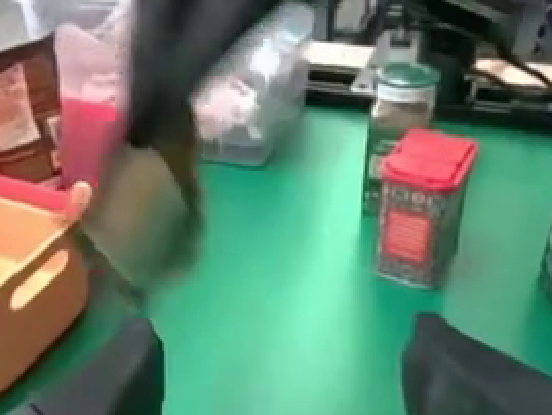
**Question:** Can you tell how far point (x=417, y=300) is from the camera? Tell me briefly.
**Answer:** Point (x=417, y=300) has a depth from the camera of 45.8 centimetres.

**Question:** Say how far the pink bin at (x=13, y=185) is from point (x=23, y=72). Tell me briefly.
**Answer:** The straight-line distance between the pink bin at (x=13, y=185) and point (x=23, y=72) is 9.1 centimetres.

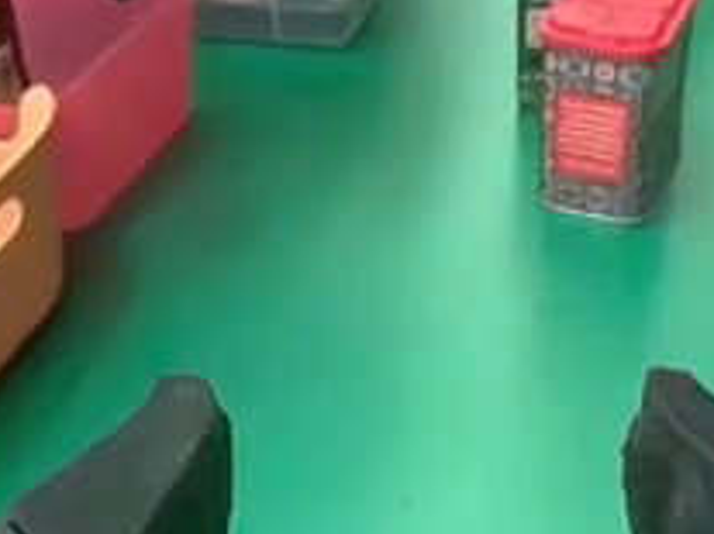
**Question:** Can you tell how far the bin at (x=101, y=74) is from the camera? Tell me briefly.
**Answer:** The bin at (x=101, y=74) has a depth from the camera of 47.2 centimetres.

**Question:** Say how far the bin at (x=101, y=74) is from point (x=208, y=25). Tell me briefly.
**Answer:** The straight-line distance between the bin at (x=101, y=74) and point (x=208, y=25) is 16.4 centimetres.

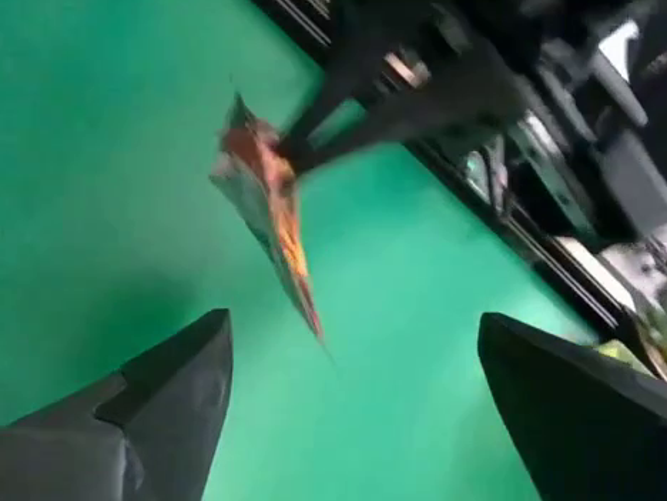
**Question:** Can you tell how far the packet at (x=272, y=211) is from the camera? Tell me briefly.
**Answer:** The packet at (x=272, y=211) has a depth from the camera of 13.2 centimetres.

**Question:** Say how far point (x=250, y=324) is from the packet at (x=272, y=211). Tell me briefly.
**Answer:** The straight-line distance between point (x=250, y=324) and the packet at (x=272, y=211) is 12.6 centimetres.

